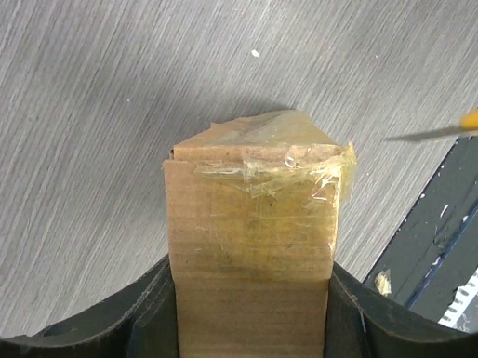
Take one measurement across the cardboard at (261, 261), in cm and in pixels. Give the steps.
Real size ≈ 4.8 cm
Endpoints: (170, 258), (332, 264)
Size in the image = sqrt((332 - 170)^2 + (264 - 258)^2) = 162 px
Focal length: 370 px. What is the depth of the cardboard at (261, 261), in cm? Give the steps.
Distance = focal length * real size / size in the image = 370 * 4.8 / 162 = 11.0 cm
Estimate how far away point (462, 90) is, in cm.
30.8
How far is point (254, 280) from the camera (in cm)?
11.0
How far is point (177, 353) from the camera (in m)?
0.118
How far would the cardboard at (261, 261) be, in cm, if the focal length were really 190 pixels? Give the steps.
Distance = focal length * real size / size in the image = 190 * 4.8 / 162 = 5.6 cm
